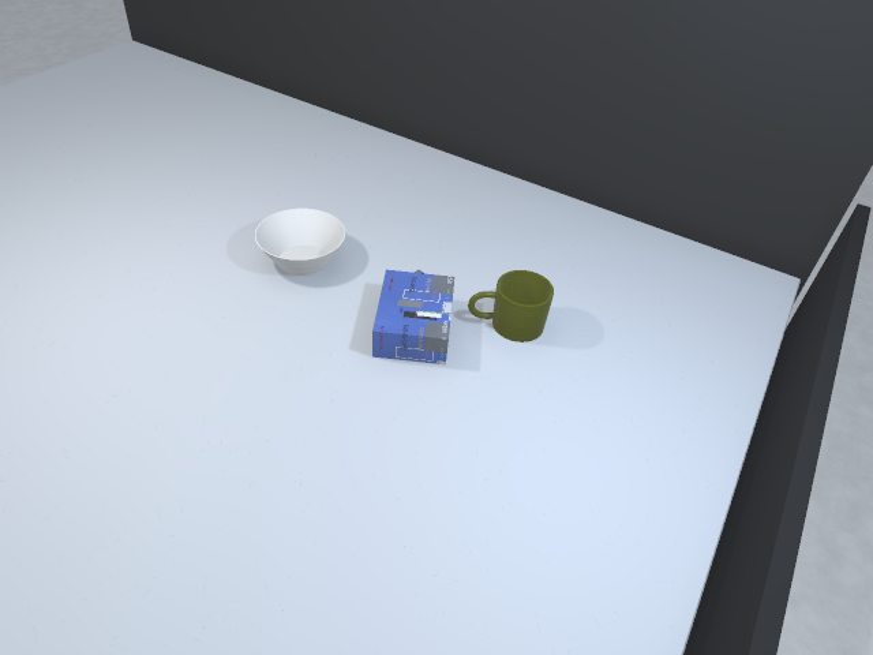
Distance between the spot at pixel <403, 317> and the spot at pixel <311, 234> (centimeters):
28.7
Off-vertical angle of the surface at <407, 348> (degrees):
0
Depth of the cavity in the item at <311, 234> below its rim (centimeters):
5.4
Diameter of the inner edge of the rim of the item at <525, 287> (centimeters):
7.8
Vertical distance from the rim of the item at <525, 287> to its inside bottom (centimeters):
6.8
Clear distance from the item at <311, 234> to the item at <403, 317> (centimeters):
9.0
